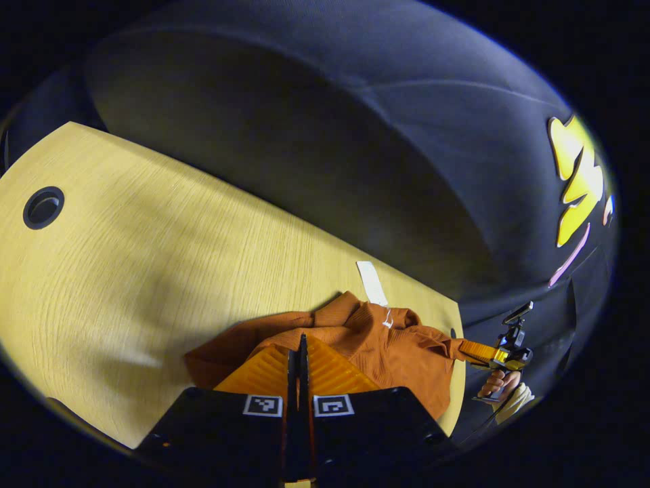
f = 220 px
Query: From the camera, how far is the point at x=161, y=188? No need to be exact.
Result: about 0.17 m
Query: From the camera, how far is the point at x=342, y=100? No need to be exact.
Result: about 0.12 m
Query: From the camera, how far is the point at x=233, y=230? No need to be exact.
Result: about 0.21 m
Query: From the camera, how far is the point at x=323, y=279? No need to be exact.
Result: about 0.25 m
